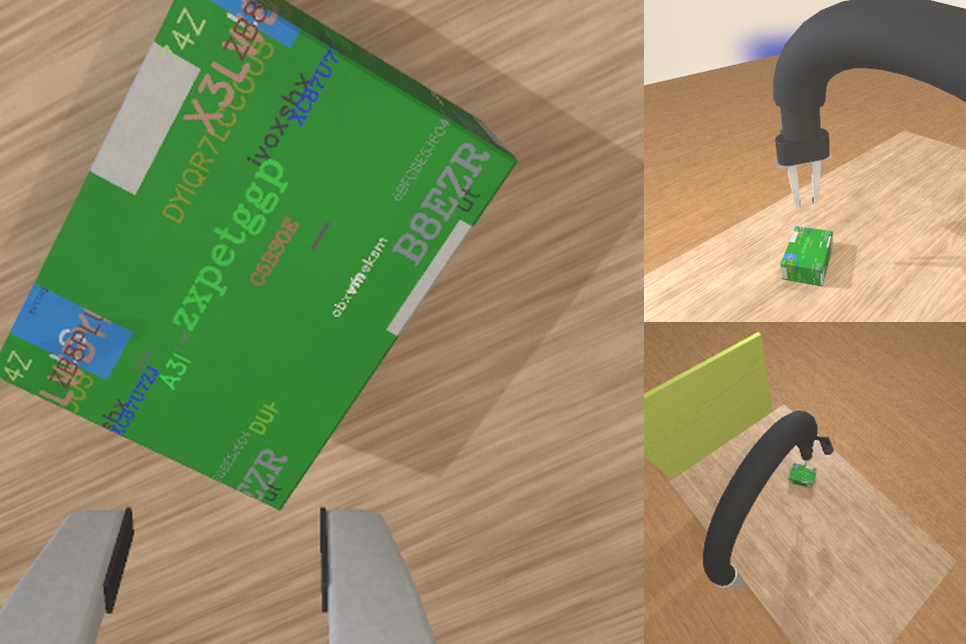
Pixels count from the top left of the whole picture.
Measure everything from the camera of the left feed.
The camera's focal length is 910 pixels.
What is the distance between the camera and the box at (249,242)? 204 mm
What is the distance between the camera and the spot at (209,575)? 297 mm
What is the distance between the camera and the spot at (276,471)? 229 mm
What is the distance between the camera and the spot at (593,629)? 310 mm
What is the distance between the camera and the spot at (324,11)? 227 mm
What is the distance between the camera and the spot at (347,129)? 195 mm
